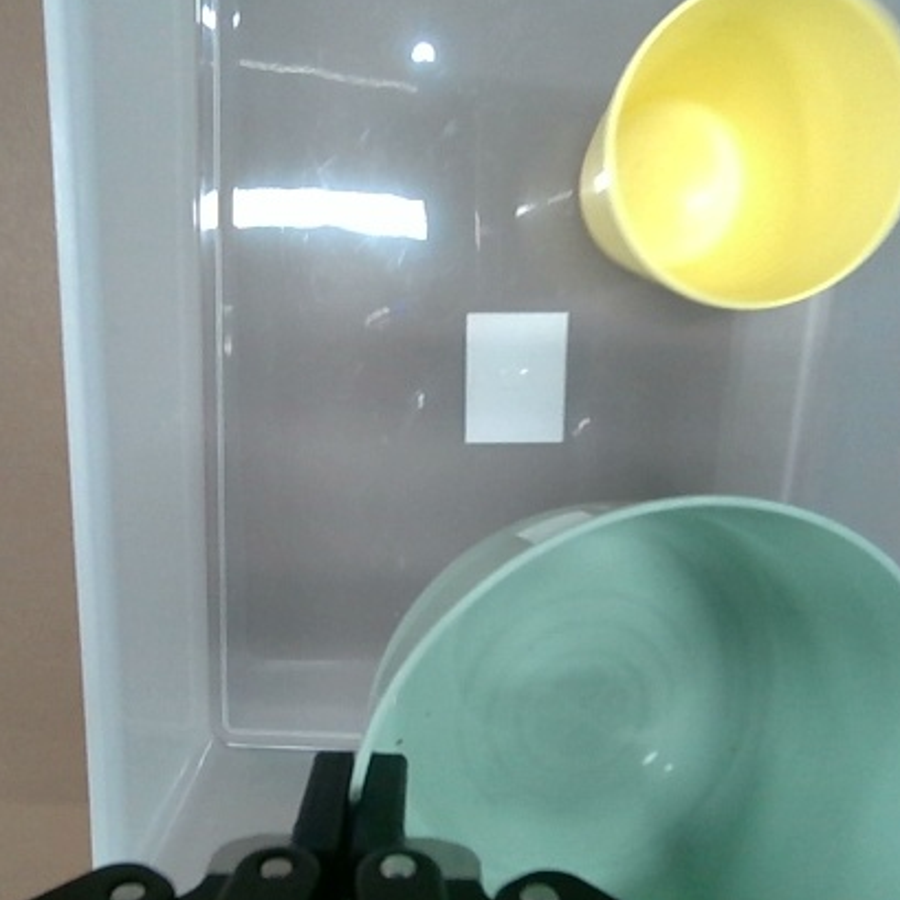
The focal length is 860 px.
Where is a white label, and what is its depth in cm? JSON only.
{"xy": [516, 375], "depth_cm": 30.3}
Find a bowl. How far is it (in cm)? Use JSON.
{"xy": [692, 744], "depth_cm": 21.5}
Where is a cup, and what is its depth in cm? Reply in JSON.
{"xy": [758, 139], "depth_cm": 26.6}
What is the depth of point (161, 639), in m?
0.279
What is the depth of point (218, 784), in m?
0.311
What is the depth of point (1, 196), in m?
0.287
